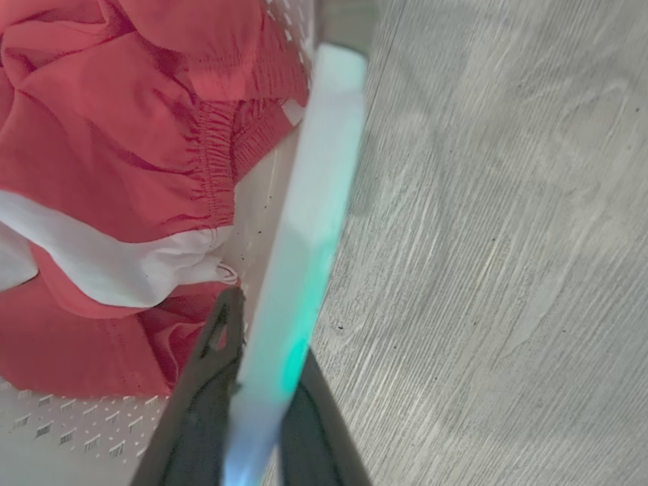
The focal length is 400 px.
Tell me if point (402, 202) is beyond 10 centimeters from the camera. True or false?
True.
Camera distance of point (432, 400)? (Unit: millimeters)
281 millimeters.
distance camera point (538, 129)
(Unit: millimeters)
236 millimeters.
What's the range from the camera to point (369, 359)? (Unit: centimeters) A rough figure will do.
28 centimeters.
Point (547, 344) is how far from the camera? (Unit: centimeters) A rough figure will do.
27 centimeters.
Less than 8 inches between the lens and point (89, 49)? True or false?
True.
